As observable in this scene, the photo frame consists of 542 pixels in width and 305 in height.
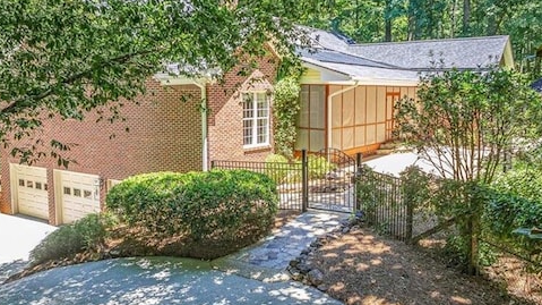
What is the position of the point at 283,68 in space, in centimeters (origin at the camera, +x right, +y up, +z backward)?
(17, 116, -613)

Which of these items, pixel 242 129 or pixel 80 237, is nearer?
pixel 80 237

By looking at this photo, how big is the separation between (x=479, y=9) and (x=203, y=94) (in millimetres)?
29590

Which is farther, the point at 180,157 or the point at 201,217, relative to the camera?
the point at 180,157

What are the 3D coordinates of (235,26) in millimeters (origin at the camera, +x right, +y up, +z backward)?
(-414, 1484, -5233)

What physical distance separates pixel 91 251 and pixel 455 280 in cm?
716

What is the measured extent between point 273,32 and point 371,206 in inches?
178

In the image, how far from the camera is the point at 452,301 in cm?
600

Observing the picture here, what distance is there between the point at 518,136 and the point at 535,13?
26.4 metres

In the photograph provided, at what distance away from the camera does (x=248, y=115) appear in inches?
553

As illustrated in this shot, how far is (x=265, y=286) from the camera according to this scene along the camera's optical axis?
23.1ft

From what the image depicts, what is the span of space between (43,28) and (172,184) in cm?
530

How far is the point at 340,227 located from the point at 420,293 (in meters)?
2.81

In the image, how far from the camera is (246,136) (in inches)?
558

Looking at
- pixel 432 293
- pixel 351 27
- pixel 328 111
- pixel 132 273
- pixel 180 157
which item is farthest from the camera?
pixel 351 27

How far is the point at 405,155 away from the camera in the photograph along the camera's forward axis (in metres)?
18.9

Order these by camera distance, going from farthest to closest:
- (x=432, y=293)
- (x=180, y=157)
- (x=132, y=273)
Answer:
1. (x=180, y=157)
2. (x=132, y=273)
3. (x=432, y=293)

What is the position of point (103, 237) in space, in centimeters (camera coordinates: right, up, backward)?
(-369, -187, -981)

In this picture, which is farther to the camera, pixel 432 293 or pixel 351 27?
pixel 351 27

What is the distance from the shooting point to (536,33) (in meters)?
28.9

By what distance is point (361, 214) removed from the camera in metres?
9.20

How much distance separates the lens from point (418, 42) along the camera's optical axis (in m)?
26.8

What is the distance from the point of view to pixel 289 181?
12726mm
